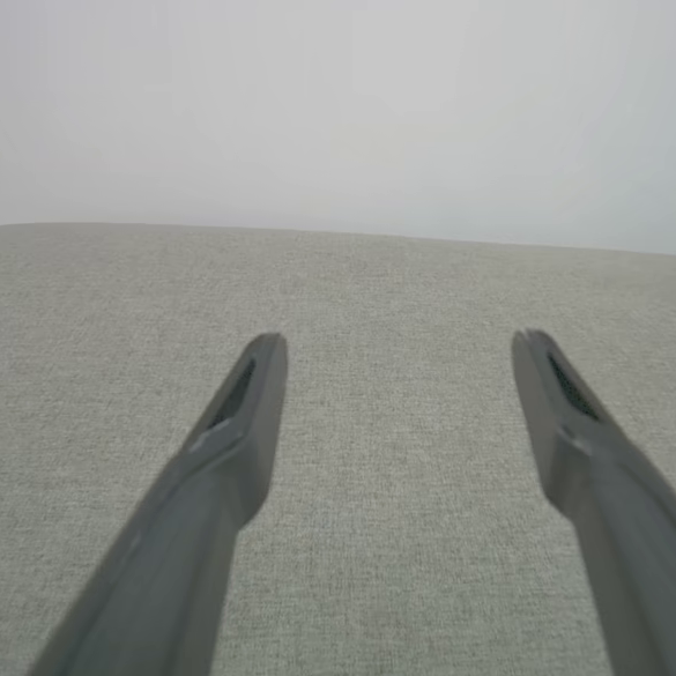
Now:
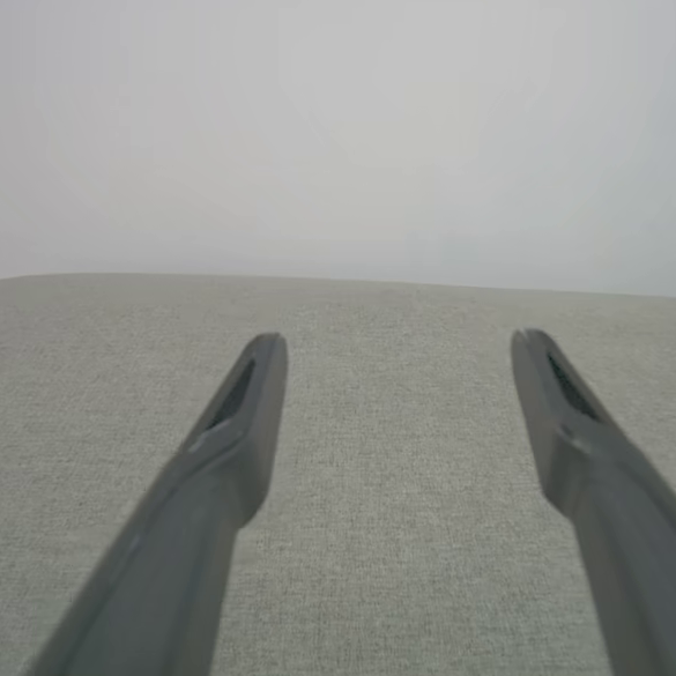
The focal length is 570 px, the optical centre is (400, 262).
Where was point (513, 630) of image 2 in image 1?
[503, 560]
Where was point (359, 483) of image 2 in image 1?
[351, 422]
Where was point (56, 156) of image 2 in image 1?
[37, 103]
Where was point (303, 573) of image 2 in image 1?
[295, 507]
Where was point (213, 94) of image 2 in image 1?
[199, 39]
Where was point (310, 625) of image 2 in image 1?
[302, 555]
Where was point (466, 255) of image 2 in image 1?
[457, 212]
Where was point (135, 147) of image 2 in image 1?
[119, 94]
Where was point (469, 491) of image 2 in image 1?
[460, 431]
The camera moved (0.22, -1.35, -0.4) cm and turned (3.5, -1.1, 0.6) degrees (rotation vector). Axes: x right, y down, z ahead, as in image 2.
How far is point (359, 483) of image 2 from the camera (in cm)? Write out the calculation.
In image 1: (351, 422)
Lens distortion: small
With the camera's turn undone = (351, 422) rotated by (-3.5, 1.1, -0.6) degrees = (363, 460)
Disparity in y = 460 - 483 = -23 px
Pixels from centre = 460 - 262 = 198 px
Depth = (focal length * move down - pixels from centre * move ahead) / disparity = (570 * (-1.35) - 198 * (-0.4)) / (-23) = (-769.5 - (-79.2)) / (-23) = -690.3 / (-23) = 30.0 cm
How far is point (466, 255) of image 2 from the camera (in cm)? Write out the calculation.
In image 1: (457, 212)
Lens distortion: small
With the camera's turn undone = (457, 212) rotated by (-3.5, 1.1, -0.6) degrees = (468, 246)
Disparity in y = 246 - 255 = -9 px, too small to triangulate
Estimated depth: about 76.6 cm
